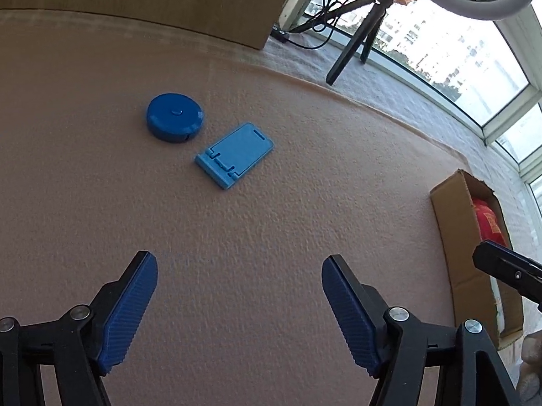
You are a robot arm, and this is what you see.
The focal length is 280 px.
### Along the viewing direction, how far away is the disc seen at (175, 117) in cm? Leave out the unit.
23.0

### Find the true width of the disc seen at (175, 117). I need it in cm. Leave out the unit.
5.0

